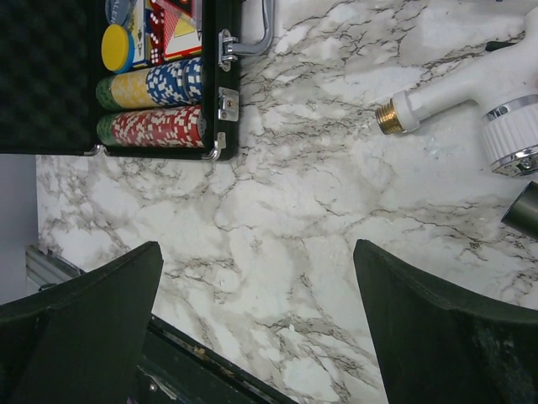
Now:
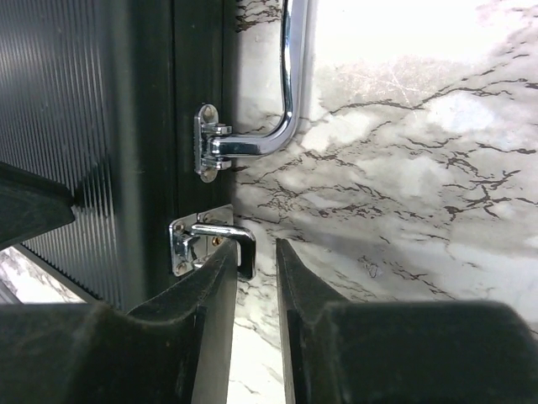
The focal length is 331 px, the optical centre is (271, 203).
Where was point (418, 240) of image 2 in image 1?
[332, 80]
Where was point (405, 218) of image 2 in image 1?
[325, 71]
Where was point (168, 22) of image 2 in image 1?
out of view
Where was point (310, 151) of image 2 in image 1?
[279, 53]
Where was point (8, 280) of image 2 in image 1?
[56, 243]
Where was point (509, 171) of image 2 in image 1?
[363, 32]
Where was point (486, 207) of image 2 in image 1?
[357, 52]
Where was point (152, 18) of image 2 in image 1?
out of view
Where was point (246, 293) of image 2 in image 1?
[247, 154]
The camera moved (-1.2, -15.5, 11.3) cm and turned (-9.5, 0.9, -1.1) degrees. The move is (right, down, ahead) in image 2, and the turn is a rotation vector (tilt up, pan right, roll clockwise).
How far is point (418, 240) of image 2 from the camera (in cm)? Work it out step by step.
Same point in image 1: (332, 80)
Lens distortion: small
With the camera's turn undone = (332, 80) rotated by (9.5, -0.9, 1.1) degrees = (334, 15)
Shift in y = 15 − 240 = -225 px
Pixels from centre = 15 − 203 = -188 px
Depth = (focal length × move down − pixels from centre × move ahead) / shift = (331 × (-15.5) − (-188) × 11.3) / (-225) = (-5130.5 − (-2124.4)) / (-225) = -3006.1 / (-225) = 13.4 cm
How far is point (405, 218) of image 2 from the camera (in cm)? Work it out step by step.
Same point in image 1: (325, 71)
Lens distortion: small
With the camera's turn undone = (325, 71) rotated by (9.5, -0.9, 1.1) degrees = (327, 4)
Shift in y = 4 − 218 = -214 px
Pixels from centre = 4 − 203 = -199 px
Depth = (focal length × move down − pixels from centre × move ahead) / shift = (331 × (-15.5) − (-199) × 11.3) / (-214) = (-5130.5 − (-2248.7)) / (-214) = -2881.8 / (-214) = 13.5 cm
